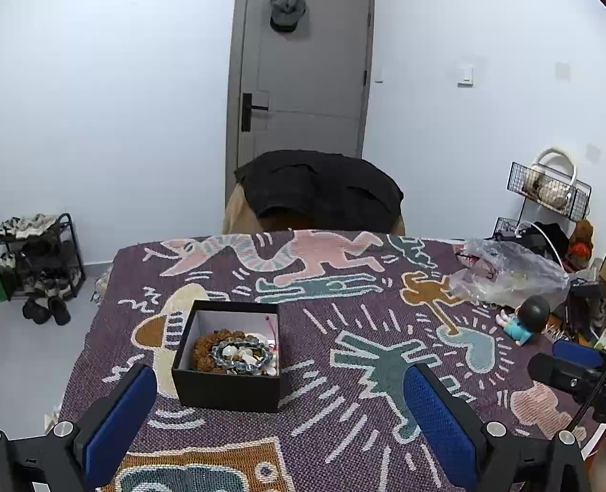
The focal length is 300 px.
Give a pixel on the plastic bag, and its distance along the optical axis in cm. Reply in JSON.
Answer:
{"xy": [511, 275], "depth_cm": 47.8}

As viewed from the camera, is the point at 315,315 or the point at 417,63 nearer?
the point at 315,315

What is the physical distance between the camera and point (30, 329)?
3.607 feet

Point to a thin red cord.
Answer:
(273, 331)

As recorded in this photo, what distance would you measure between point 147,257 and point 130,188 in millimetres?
1318

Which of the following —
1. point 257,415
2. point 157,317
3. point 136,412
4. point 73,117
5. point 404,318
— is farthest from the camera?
point 73,117

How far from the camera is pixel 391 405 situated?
0.947 feet

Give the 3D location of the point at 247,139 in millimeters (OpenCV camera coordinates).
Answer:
(-318, -635, 1657)

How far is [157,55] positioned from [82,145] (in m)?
0.68

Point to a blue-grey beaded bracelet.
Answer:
(223, 359)

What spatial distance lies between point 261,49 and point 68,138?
48.77 inches

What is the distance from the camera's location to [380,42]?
1.51 metres

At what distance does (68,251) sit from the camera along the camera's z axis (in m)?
1.41

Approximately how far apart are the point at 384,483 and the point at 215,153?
1732 mm

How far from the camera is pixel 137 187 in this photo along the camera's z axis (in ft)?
5.09

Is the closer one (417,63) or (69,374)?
(69,374)

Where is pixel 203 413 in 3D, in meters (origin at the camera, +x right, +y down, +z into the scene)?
(-0.100, 0.169, 0.255)

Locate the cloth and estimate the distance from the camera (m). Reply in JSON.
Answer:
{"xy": [348, 425], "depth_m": 0.263}

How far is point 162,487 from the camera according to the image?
0.17 meters

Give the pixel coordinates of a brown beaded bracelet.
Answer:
[204,346]

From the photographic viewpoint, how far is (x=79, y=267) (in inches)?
60.39

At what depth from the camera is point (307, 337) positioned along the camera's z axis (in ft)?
1.25
